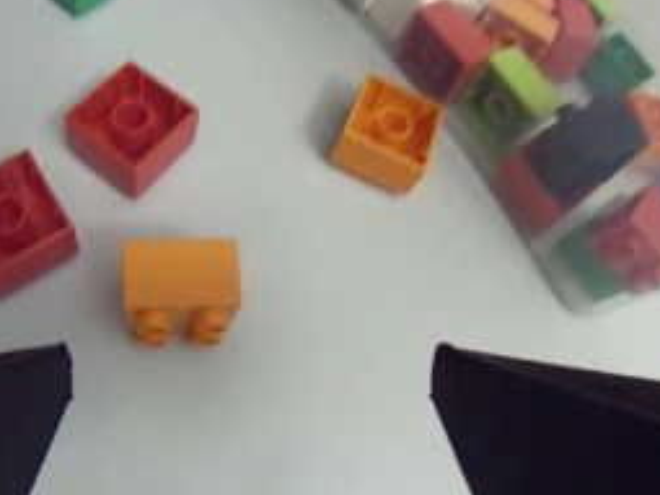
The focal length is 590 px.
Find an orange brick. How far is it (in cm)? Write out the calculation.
Location: (179, 286)
Endpoints: (120, 292), (239, 292)
Apparent size = 239 − 120 = 119 px
Real size ≈ 3.1 cm
Distance = focal length × real size / apparent size = 590 × 3.1 / 119 = 15.4 cm
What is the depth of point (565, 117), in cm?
17.2
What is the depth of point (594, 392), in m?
0.06
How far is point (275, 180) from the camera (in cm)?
20.8
